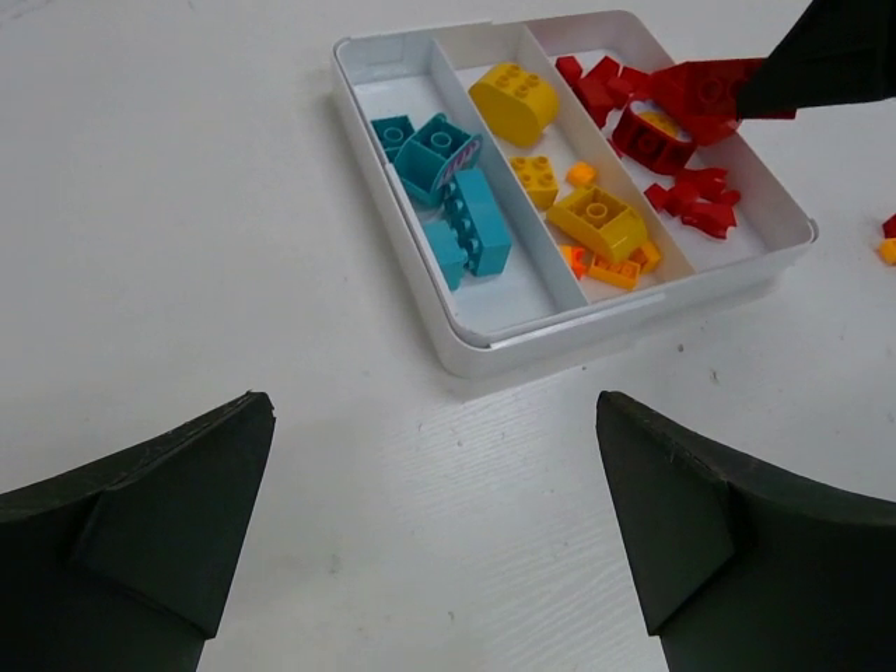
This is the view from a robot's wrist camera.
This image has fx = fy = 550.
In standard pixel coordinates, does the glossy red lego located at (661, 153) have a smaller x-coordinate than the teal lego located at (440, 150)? no
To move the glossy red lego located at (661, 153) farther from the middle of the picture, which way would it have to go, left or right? right
